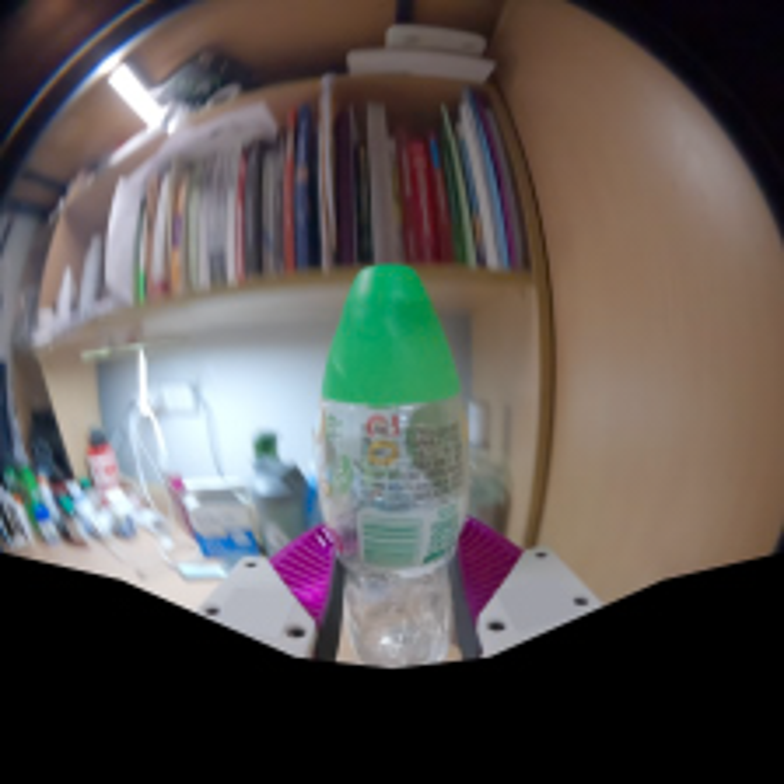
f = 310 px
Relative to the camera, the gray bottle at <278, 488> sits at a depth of 39 centimeters.
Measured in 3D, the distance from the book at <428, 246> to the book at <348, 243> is 10 centimeters.
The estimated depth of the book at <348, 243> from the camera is 30 centimeters.
